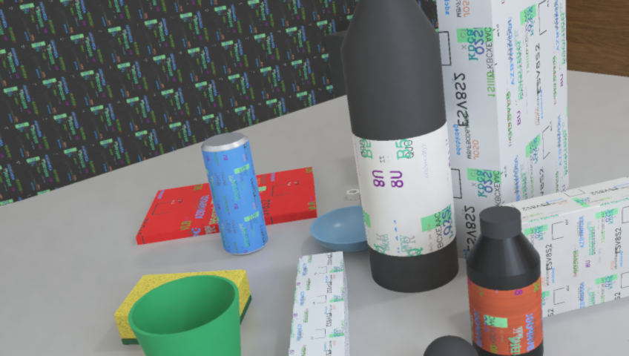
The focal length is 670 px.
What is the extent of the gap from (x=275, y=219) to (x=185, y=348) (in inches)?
13.81

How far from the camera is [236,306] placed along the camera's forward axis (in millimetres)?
523

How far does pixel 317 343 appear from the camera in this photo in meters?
0.531

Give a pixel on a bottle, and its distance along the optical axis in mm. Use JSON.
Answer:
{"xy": [504, 287], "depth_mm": 493}

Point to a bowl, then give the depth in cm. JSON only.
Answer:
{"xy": [341, 229], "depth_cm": 78.3}

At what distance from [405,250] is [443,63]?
0.176 m

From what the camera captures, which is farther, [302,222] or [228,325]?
[302,222]

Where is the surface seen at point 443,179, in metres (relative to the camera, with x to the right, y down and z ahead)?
(0.119, 0.002, 0.617)

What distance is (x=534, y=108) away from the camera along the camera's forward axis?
68.4 cm

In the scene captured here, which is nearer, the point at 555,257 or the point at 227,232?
the point at 555,257

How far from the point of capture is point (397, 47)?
56.0 cm

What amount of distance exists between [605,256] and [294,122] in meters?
0.749

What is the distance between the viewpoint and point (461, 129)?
63.3 cm

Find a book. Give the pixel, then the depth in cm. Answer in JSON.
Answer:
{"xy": [199, 213], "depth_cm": 88.0}

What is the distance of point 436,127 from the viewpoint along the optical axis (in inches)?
23.48

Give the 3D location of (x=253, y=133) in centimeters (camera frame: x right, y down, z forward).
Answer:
(-11.0, -8.0, 121.5)

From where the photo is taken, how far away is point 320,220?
778mm

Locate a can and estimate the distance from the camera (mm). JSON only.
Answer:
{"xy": [235, 193], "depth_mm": 739}

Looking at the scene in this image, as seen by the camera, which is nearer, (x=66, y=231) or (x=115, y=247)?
(x=115, y=247)

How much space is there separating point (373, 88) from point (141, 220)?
46.3cm

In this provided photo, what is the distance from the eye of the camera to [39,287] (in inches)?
30.53
